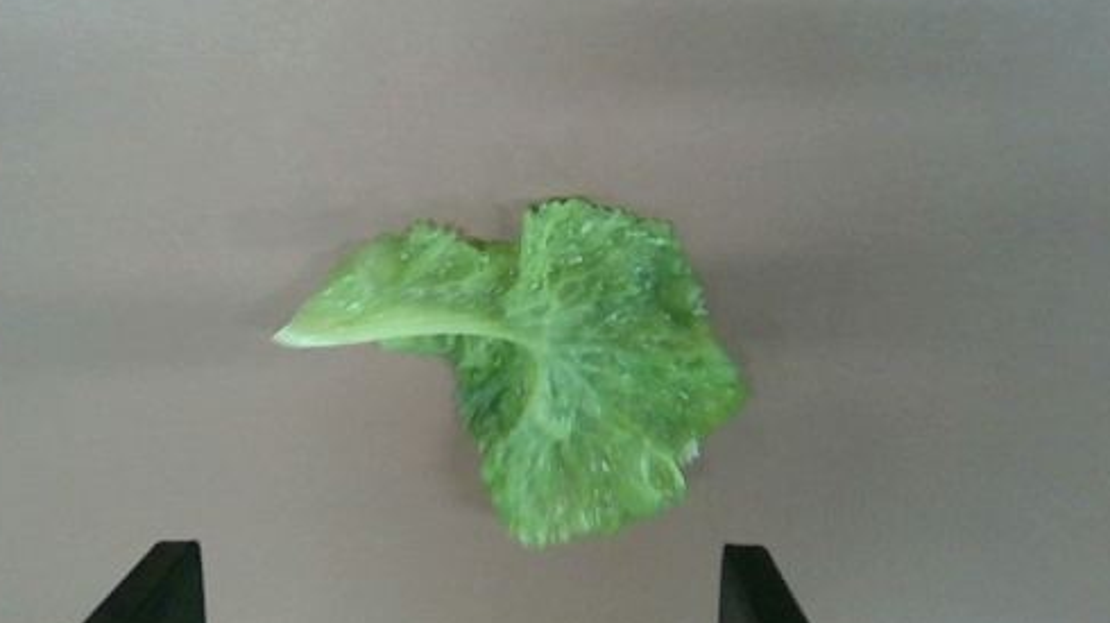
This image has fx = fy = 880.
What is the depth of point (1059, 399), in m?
0.352
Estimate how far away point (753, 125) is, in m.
0.316
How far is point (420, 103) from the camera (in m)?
0.314
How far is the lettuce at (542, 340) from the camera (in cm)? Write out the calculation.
Actual size ~ 14.3 cm
Endpoints: (408, 229), (689, 461)
Size in pixels = sqrt((689 - 408)**2 + (461 - 229)**2) = 364 px
Distance from the camera = focal length * actual size / size in pixels = 880 * 14.3 / 364 = 34.6 cm
